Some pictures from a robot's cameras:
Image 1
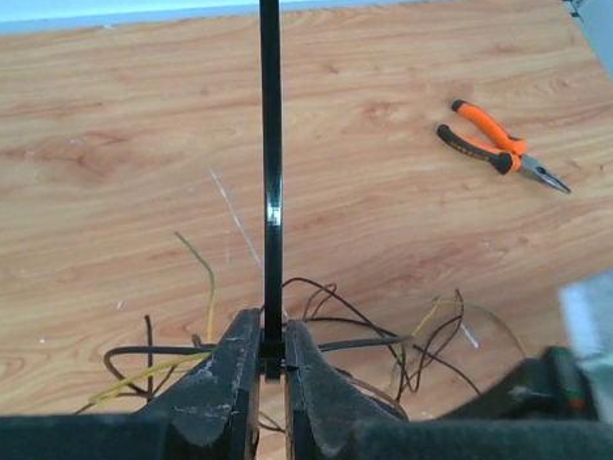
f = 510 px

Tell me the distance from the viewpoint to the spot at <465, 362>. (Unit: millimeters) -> 479mm.
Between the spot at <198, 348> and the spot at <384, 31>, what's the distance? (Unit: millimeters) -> 438mm.
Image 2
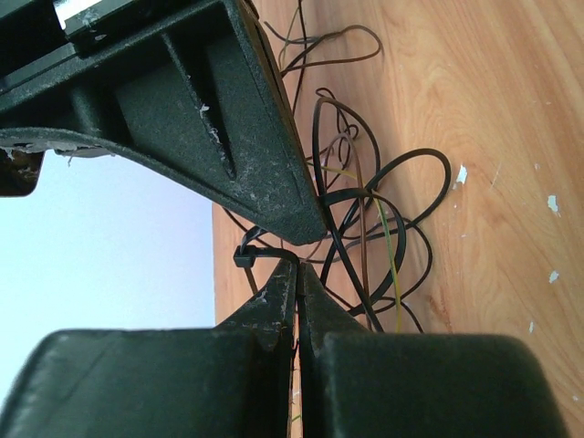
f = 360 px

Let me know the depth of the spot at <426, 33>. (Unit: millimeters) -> 191mm.
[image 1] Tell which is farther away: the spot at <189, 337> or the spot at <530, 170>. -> The spot at <530, 170>.
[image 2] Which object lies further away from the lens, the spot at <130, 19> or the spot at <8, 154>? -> The spot at <8, 154>.
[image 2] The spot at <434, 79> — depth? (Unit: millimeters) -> 184mm.
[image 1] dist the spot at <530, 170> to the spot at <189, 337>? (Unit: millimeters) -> 411mm.
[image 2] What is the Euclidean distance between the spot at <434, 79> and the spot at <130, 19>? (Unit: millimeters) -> 146mm.
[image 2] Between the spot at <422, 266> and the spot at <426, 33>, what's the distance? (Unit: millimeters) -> 126mm.
